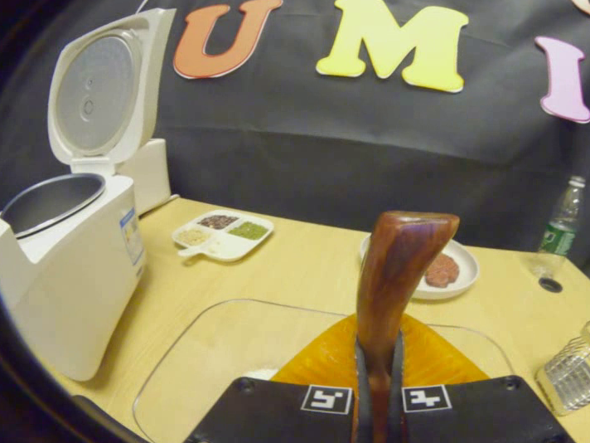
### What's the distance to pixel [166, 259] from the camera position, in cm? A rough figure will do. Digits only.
39

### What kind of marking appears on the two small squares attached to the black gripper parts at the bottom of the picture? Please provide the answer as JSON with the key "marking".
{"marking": "black and white blocky fiducial-style pattern"}

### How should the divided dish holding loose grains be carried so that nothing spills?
Keep it level and move slowly.

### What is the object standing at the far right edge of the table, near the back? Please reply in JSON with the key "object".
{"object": "plastic bottle"}

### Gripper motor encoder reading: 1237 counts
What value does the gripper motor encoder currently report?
1237 counts

